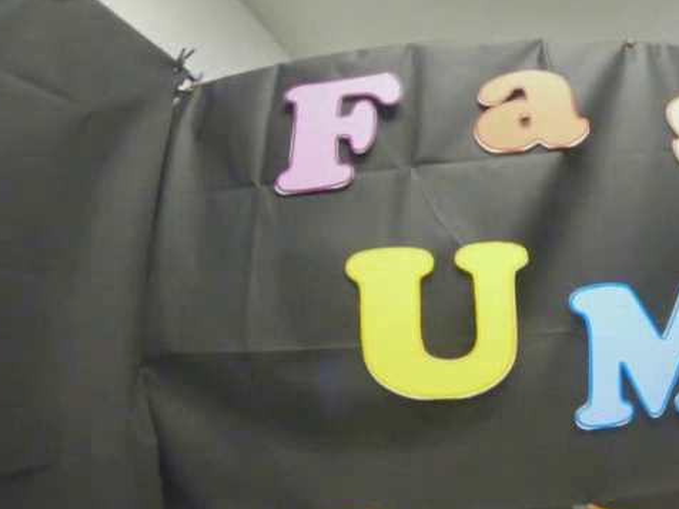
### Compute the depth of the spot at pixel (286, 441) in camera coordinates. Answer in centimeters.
89.1

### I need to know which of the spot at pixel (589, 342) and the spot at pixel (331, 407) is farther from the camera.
spot at pixel (331, 407)

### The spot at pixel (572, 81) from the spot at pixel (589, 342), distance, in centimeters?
70.0

